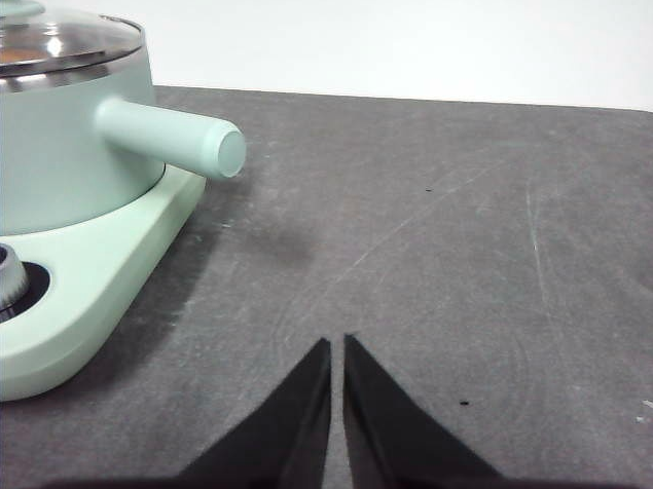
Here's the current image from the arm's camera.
Prompt: Tell me how far into the scene the spot at pixel 593,253 sits, measured from the camera. Measure in cm. Answer in a sentence.
Response: From where the picture was taken, the spot at pixel 593,253 is about 36.5 centimetres away.

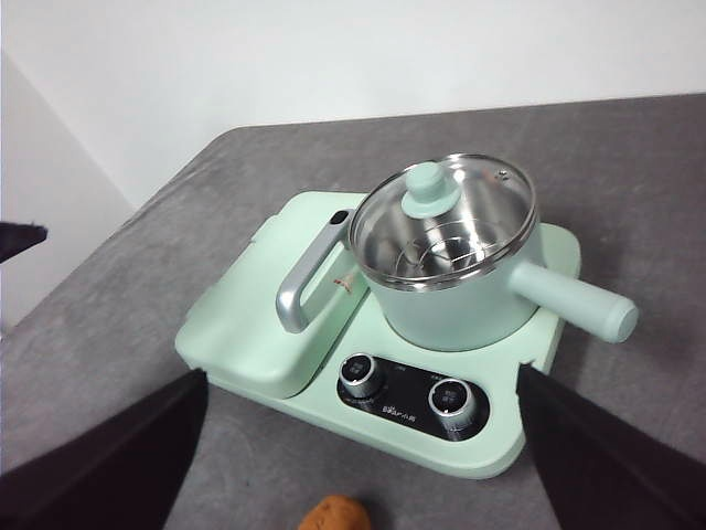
Prompt: Tell me how far into the scene the spot at pixel 630,55 sits, measured from the camera. Measure in cm. Answer in a sentence.
Response: From where the picture was taken, the spot at pixel 630,55 is about 64.7 centimetres away.

